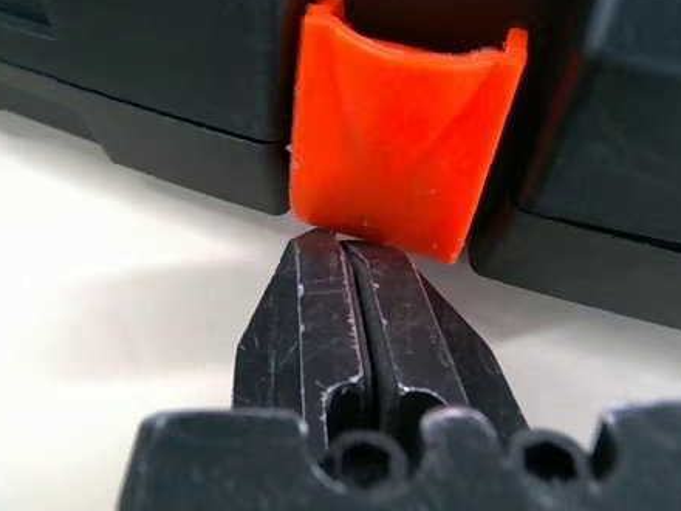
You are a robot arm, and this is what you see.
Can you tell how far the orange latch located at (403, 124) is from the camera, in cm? The depth is 7.4 cm.
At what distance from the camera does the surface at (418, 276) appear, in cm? Close to 8.2 cm.
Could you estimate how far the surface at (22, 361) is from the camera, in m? The surface at (22, 361) sits about 0.109 m away.
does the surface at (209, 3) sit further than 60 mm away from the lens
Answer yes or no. yes
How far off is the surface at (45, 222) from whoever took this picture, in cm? Close to 12.4 cm.
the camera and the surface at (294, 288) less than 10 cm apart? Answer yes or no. yes
